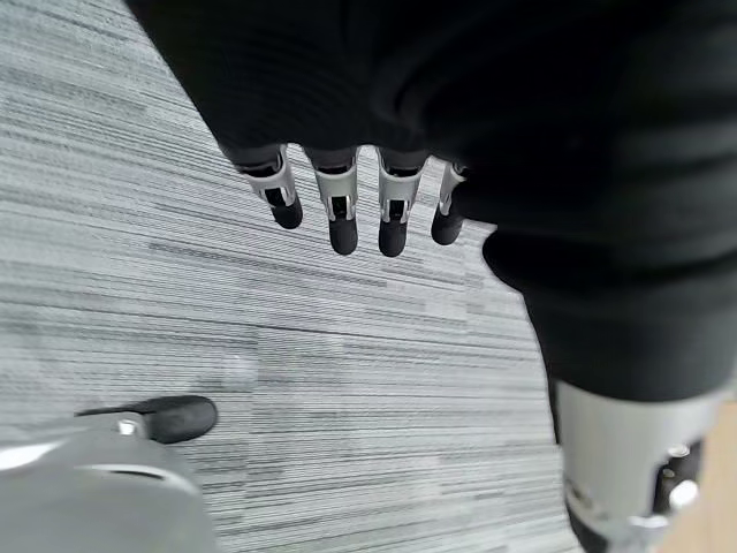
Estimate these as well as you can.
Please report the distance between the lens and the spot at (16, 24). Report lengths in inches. 18.5 inches.
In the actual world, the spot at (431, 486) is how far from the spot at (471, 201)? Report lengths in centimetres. 75.1 centimetres.
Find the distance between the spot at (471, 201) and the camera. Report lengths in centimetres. 6.9 centimetres.
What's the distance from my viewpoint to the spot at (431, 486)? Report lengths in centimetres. 70.6 centimetres.
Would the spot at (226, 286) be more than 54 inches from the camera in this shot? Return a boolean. False
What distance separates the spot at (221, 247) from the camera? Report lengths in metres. 0.564 metres.
